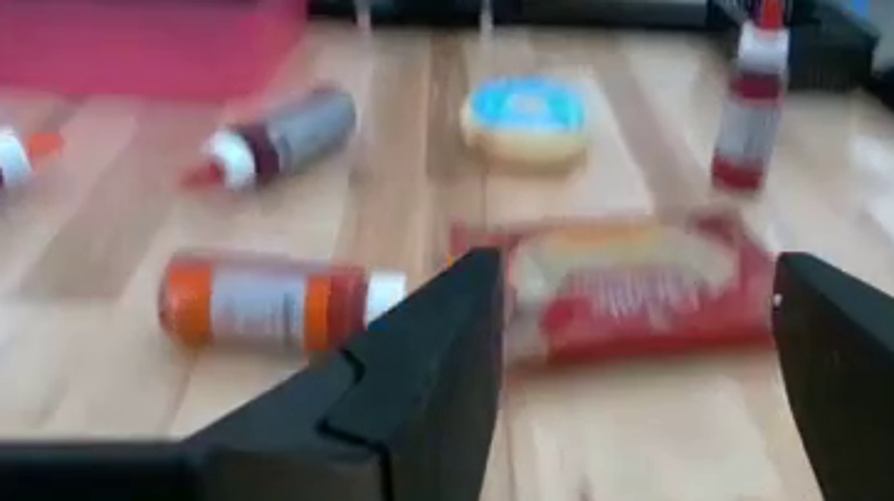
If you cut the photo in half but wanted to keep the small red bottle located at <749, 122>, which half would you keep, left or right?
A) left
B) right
B)
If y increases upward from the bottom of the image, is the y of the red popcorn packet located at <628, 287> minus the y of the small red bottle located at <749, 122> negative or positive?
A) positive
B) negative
B)
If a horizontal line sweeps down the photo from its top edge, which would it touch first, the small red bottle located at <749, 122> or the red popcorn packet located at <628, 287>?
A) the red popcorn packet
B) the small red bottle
B)
